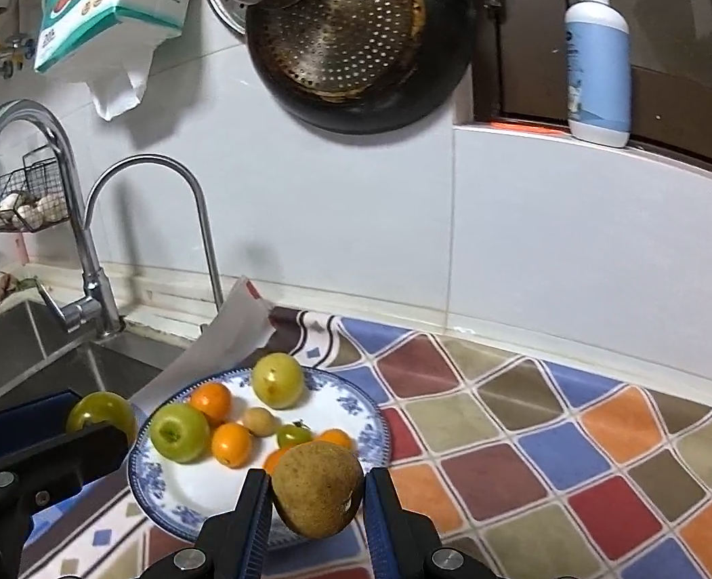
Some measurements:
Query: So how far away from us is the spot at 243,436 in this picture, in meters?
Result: Around 0.299 meters.
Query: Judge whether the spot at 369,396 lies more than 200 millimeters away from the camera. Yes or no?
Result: Yes.
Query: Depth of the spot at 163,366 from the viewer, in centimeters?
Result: It's 48.1 centimeters away.
